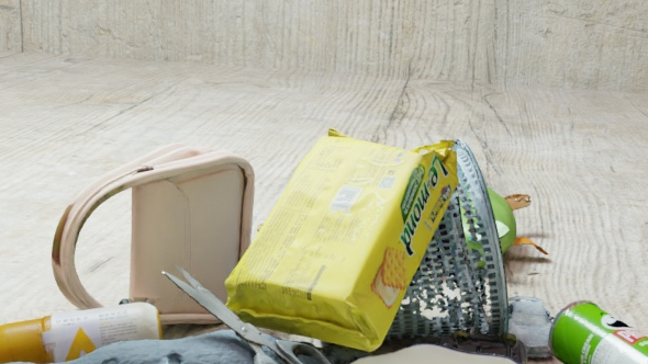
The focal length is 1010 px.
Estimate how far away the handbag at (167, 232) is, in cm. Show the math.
Endpoints: (54, 235), (252, 234)
Real size ≈ 20.8 cm
Size in pixels = √((252 - 54)² + (235 - 234)²) = 198 px
Depth = focal length × real size / size in pixels = 1010 × 20.8 / 198 = 106.1 cm
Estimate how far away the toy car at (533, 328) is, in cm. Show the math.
Endpoints: (531, 297), (531, 359)
Real size ≈ 6.9 cm
Size in pixels = 359 - 297 = 62 px
Depth = focal length × real size / size in pixels = 1010 × 6.9 / 62 = 112.4 cm
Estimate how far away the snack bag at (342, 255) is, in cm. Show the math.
Endpoints: (227, 305), (452, 142)
Real size ≈ 26.3 cm
Size in pixels = √((452 - 227)² + (305 - 142)²) = 278 px
Depth = focal length × real size / size in pixels = 1010 × 26.3 / 278 = 95.6 cm
